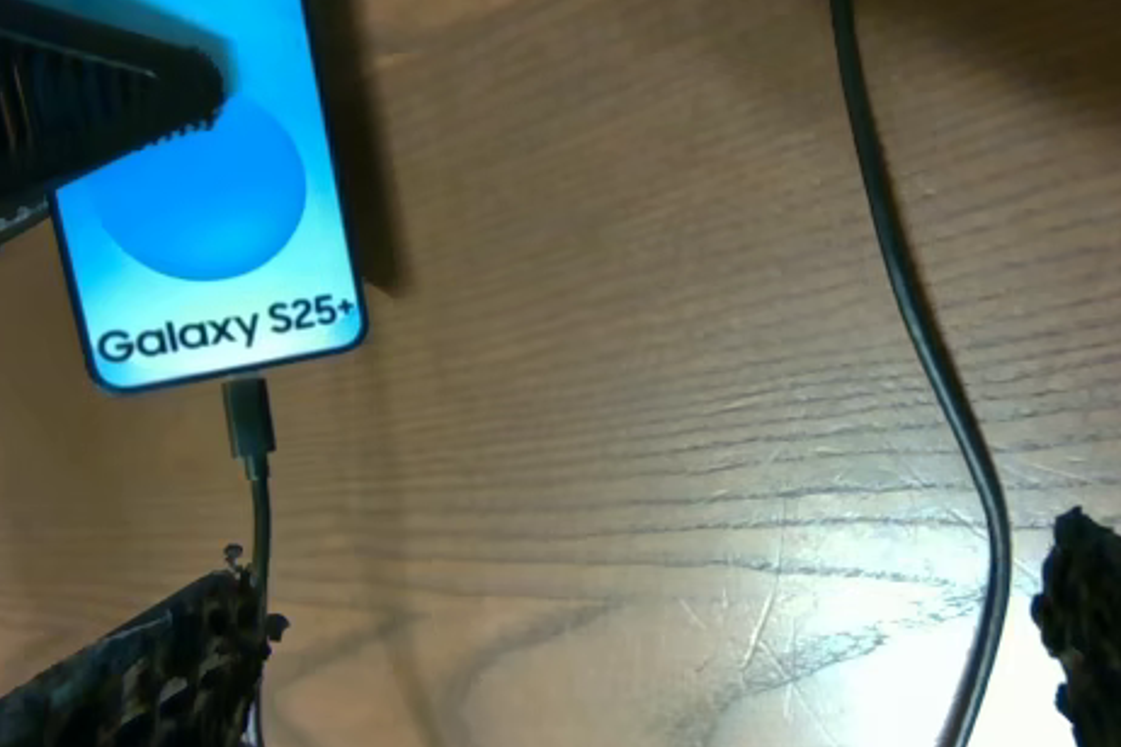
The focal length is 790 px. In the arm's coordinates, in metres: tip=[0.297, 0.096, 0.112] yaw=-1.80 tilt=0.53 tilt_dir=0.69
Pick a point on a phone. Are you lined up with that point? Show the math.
Phone: pixel (202, 236)
Where the gripper would land: (820, 414)
Error right in the picture ~ -0.158 m
Error up in the picture ~ 0.046 m
Picture right, in the arm's axes = (cos(yaw), sin(yaw)) = (cos(-1.80), sin(-1.80)) = (-0.227, -0.974)
Picture up, in the arm's axes = (-sin(yaw), cos(yaw)) = (0.974, -0.227)
Move = error right * picture right + error up * picture up = -0.158 * (-0.227, -0.974) + 0.046 * (0.974, -0.227) = (0.081, 0.143) m
Target = tip + move = (0.297, 0.096) + (0.081, 0.143) = (0.378, 0.239) m
Length of the move = sqrt(0.081**2 + 0.143**2) = 0.164 m
Lined up (within 0.02 m)? 0.164 >= 0.02, so no
